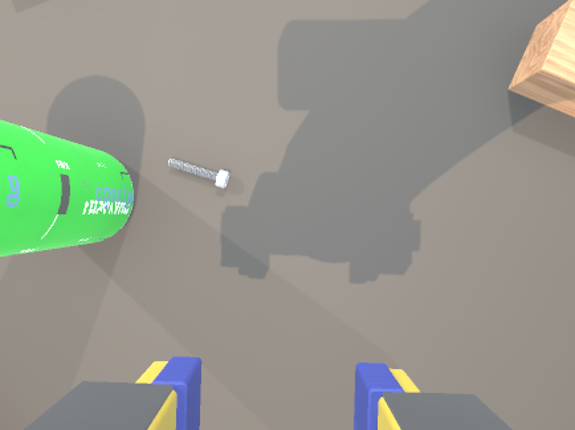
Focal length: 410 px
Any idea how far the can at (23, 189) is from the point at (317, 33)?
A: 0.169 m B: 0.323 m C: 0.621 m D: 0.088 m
A: 0.169 m
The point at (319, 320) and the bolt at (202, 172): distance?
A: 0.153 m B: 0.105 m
B: 0.105 m
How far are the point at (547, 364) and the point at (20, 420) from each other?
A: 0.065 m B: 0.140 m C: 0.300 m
C: 0.300 m
